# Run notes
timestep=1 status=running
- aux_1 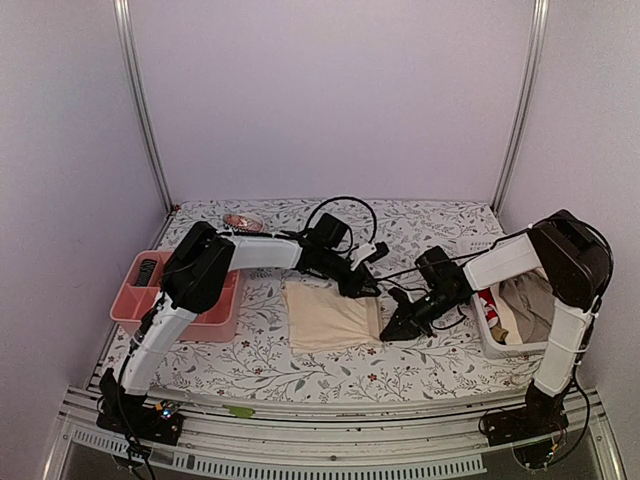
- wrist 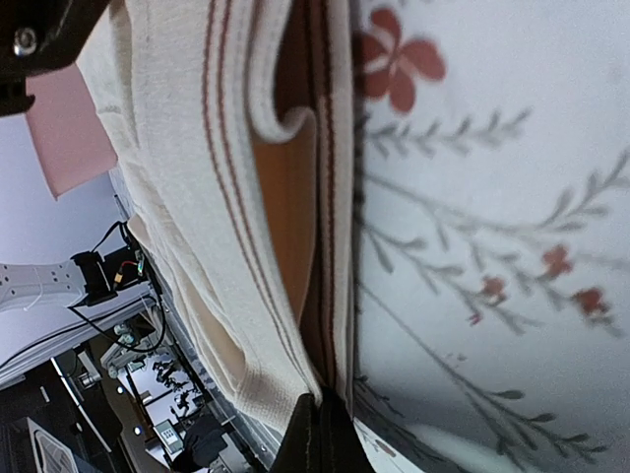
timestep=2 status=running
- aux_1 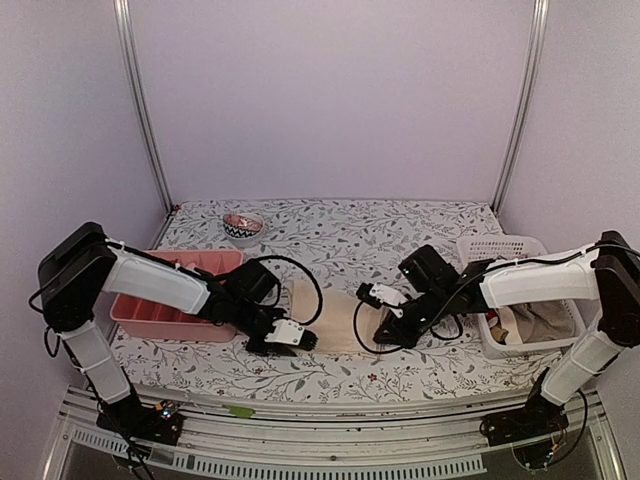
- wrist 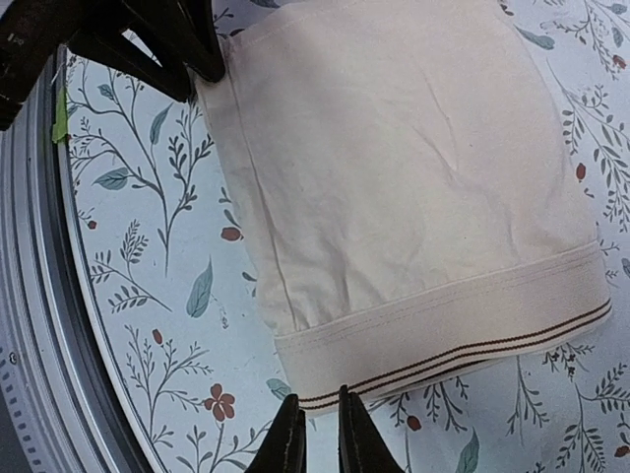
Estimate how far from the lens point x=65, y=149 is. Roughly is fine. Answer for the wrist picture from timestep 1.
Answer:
Point x=65, y=149 appears at a camera distance of 26 centimeters.
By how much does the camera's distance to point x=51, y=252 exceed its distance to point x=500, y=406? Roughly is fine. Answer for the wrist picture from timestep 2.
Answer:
Relative to point x=500, y=406, point x=51, y=252 is further back by 7 centimeters.
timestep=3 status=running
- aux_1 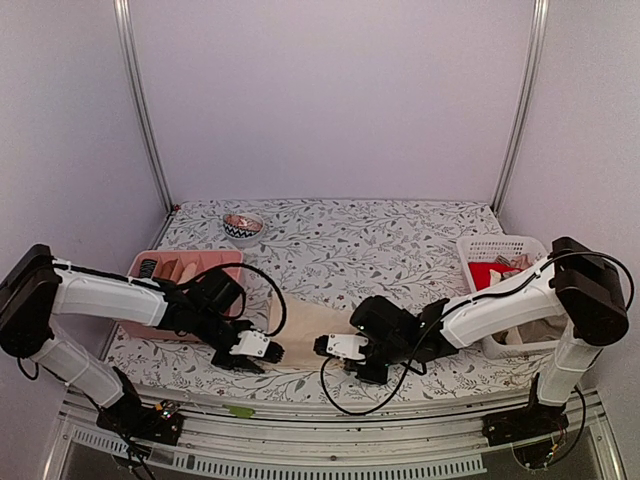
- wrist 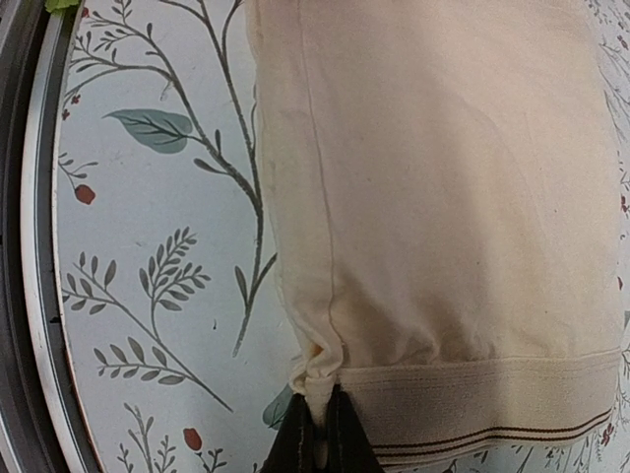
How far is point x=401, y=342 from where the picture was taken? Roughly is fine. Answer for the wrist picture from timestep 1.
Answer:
Point x=401, y=342 has a depth from the camera of 6 centimeters.
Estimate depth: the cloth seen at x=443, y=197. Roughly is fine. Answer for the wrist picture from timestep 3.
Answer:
The distance between the lens and the cloth seen at x=443, y=197 is 11 centimeters.
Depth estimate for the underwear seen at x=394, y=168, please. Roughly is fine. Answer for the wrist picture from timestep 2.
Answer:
The underwear seen at x=394, y=168 has a depth from the camera of 15 centimeters.
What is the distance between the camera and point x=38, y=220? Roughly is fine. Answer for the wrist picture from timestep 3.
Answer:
The picture puts point x=38, y=220 at a depth of 11 centimeters.
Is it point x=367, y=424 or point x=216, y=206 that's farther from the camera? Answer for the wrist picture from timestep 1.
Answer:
Between point x=367, y=424 and point x=216, y=206, the one lying at greater depth is point x=367, y=424.
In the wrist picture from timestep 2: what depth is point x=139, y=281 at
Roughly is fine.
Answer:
Measured from the camera, point x=139, y=281 is 17 centimeters away.
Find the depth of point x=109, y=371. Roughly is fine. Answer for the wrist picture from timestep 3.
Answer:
The estimated depth of point x=109, y=371 from the camera is 9 centimeters.
